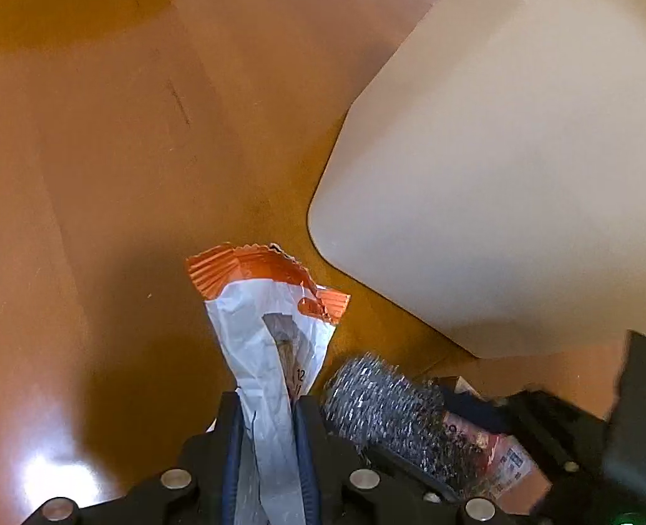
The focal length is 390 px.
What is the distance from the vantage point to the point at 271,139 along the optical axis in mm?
297

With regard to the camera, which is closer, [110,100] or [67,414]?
[67,414]

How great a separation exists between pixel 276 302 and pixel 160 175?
0.174m

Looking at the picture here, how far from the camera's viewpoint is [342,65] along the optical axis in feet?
1.246

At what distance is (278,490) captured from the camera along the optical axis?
3.84 inches

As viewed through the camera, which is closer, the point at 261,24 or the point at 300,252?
the point at 300,252

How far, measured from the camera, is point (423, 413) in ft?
0.788

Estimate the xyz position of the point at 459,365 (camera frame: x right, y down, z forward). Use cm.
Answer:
(12.7, 8.9, 32.3)

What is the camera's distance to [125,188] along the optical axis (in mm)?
226

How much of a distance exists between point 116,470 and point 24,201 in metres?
0.181

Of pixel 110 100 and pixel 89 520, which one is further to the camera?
pixel 110 100

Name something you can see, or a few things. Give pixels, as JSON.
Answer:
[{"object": "steel wool", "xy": [386, 411]}, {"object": "cream trash bin", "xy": [542, 167]}]

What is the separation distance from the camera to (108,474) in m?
0.168

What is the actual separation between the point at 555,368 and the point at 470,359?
0.653ft

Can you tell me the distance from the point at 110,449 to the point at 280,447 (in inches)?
5.55

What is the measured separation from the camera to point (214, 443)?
0.084m

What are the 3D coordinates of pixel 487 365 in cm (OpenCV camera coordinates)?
(16.6, 9.6, 34.3)

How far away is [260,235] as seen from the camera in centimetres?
26.5
